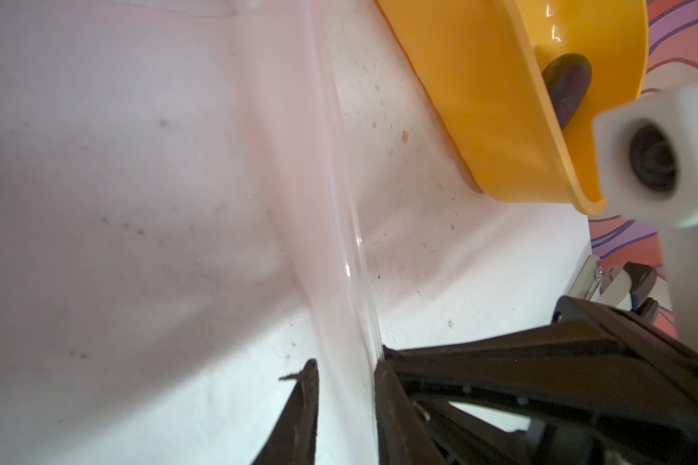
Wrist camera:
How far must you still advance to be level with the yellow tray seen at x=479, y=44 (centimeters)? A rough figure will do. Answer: About 10 cm, forward only.
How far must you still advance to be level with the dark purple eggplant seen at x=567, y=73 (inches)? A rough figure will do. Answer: 8 in from the fingertips.
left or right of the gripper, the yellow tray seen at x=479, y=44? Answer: Right for the yellow tray seen at x=479, y=44.
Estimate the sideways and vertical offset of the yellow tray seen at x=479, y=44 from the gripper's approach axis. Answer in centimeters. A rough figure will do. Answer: Go 7 cm right and 11 cm up.
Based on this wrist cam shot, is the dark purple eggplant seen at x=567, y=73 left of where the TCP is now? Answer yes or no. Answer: No.
